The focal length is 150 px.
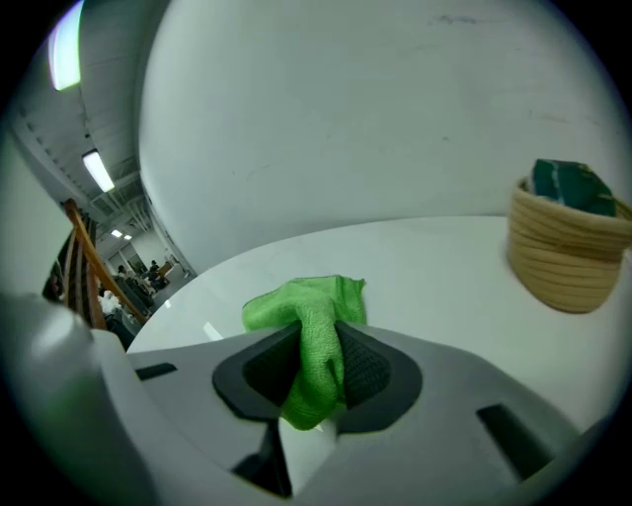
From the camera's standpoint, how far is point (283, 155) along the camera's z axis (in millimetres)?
289

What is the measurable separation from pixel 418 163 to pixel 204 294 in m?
0.48

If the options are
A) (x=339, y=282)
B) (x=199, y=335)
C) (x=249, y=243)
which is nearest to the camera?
(x=339, y=282)

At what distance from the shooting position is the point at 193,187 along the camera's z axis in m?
0.58

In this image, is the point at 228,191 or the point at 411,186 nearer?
the point at 411,186

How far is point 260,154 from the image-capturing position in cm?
31.3

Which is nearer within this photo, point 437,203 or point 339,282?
point 339,282

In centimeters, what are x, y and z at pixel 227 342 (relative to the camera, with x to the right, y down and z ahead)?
(-4.7, 5.0, 6.5)

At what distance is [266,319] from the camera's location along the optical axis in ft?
0.39

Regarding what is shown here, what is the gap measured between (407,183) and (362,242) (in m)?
0.13

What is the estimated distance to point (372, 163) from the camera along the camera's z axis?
222 millimetres

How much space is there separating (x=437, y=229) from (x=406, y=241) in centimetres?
5.9

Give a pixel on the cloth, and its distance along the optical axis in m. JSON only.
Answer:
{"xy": [307, 326], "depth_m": 0.098}

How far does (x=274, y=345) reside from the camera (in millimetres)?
71

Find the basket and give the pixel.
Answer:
(569,253)

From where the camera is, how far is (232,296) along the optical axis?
9.35 inches

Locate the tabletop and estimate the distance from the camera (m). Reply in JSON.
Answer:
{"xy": [434, 278], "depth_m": 0.132}

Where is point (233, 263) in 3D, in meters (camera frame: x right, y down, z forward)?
(-0.224, 0.039, 0.370)

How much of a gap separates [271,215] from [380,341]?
41.7 centimetres

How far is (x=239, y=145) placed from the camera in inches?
12.72
